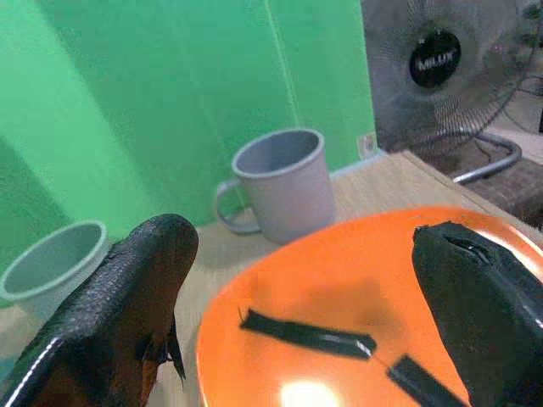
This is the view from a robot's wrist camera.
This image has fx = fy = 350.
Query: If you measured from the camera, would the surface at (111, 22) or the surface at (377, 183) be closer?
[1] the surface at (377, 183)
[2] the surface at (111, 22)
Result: [2] the surface at (111, 22)
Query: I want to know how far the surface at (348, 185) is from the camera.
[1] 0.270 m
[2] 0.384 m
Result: [2] 0.384 m
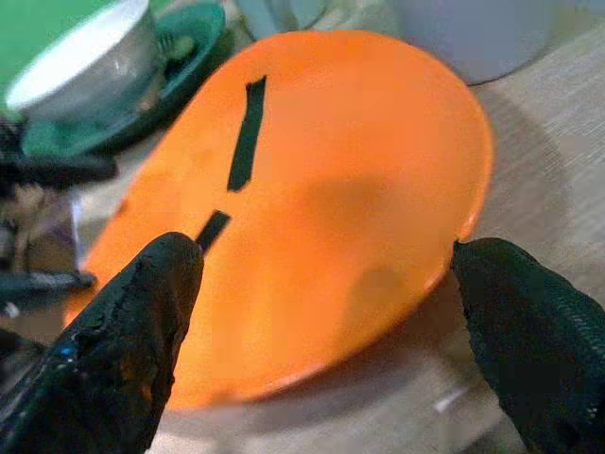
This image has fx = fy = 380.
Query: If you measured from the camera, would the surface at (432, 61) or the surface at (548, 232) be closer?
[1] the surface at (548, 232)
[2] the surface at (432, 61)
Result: [1] the surface at (548, 232)
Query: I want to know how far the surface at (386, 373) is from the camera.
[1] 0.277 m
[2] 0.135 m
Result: [2] 0.135 m
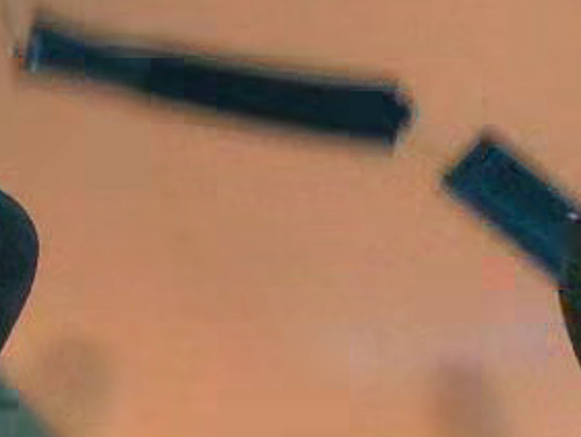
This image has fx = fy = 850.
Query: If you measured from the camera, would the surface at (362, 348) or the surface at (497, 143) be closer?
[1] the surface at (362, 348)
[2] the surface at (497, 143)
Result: [1] the surface at (362, 348)
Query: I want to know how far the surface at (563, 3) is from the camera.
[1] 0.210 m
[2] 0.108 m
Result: [1] 0.210 m
